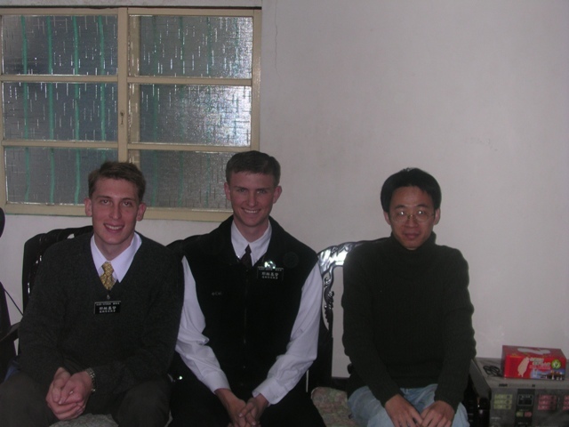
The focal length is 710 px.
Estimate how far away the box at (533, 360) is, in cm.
268.0
